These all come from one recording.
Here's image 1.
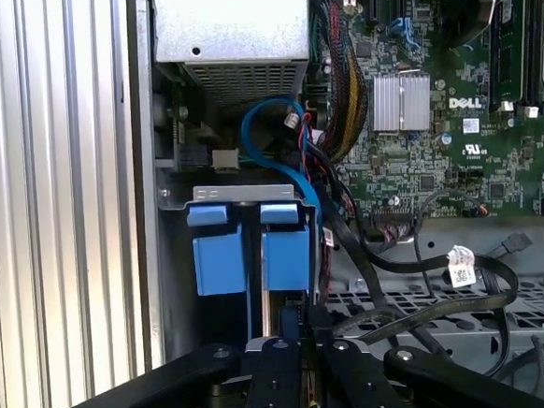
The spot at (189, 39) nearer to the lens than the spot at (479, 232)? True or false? true
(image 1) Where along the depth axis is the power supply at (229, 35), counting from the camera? 0.148 metres
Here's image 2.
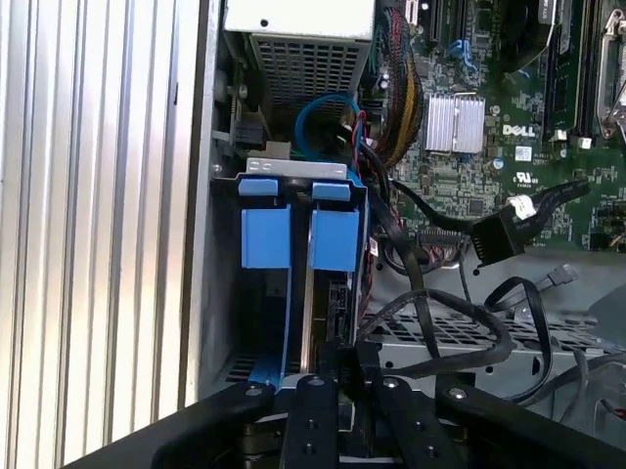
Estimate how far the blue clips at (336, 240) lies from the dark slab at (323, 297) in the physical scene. 0.027 metres
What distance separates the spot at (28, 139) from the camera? 0.322 metres
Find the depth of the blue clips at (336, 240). 0.171 metres
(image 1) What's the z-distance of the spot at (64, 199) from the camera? 0.318 metres
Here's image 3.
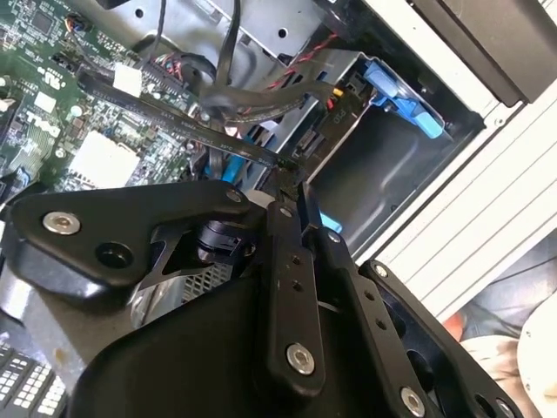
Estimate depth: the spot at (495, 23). 0.138 metres
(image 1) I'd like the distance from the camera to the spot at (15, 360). 0.326 metres
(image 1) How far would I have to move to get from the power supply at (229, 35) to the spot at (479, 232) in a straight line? 0.269 metres
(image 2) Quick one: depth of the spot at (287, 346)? 0.209 metres
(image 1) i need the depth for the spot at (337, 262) 0.314 metres
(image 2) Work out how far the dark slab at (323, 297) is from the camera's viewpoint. 0.177 metres
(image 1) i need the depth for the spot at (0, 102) 0.312 metres
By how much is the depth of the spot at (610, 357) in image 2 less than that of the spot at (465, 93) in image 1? 0.094 metres
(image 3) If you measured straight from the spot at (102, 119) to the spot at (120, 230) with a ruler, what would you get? 0.246 metres
